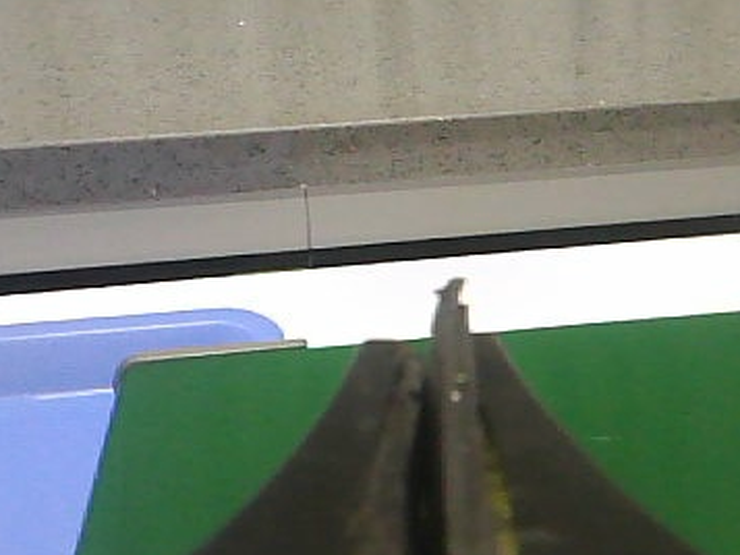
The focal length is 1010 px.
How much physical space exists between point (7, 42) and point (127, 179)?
216mm

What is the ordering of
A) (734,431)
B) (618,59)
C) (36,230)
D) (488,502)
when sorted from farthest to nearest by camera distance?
1. (618,59)
2. (36,230)
3. (734,431)
4. (488,502)

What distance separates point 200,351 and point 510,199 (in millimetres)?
251

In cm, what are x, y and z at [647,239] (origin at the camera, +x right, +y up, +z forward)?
(17.8, 2.4, 64.5)

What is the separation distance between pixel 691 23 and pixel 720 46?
0.164 feet

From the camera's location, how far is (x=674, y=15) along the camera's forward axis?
734mm

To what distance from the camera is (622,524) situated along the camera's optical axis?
0.076m

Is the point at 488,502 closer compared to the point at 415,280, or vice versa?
the point at 488,502

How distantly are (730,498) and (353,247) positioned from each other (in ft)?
1.059

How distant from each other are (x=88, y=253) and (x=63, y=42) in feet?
0.627

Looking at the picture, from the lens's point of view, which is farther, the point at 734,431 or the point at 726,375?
the point at 726,375

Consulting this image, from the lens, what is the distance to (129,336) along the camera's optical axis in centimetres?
52.7

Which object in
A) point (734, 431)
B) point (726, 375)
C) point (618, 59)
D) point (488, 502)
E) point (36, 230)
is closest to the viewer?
point (488, 502)

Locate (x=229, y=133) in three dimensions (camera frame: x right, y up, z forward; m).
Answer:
(-0.080, 0.082, 0.578)

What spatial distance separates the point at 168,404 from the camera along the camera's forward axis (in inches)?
16.44

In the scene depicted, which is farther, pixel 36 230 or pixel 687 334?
pixel 36 230

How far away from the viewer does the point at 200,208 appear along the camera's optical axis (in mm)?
608

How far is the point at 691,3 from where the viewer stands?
2.484 ft

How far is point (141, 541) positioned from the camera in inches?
14.23

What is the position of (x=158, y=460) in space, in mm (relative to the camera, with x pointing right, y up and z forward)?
(-78, -67, 393)

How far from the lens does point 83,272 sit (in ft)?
2.061

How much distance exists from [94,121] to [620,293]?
32.5 centimetres

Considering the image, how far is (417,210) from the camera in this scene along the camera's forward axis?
62.1cm
